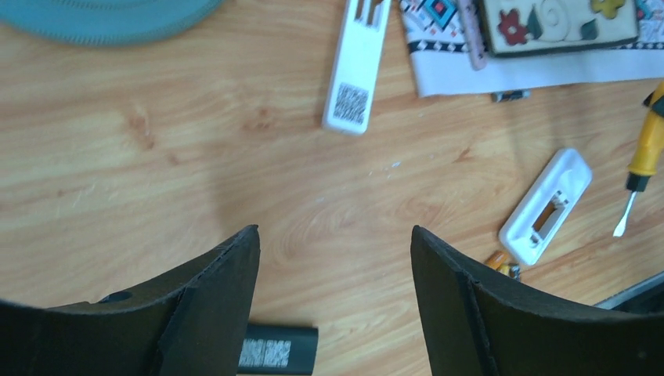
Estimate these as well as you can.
(1) How far are the gripper fingertips from the screwdriver at (647, 145)?
Solution: 27.0 centimetres
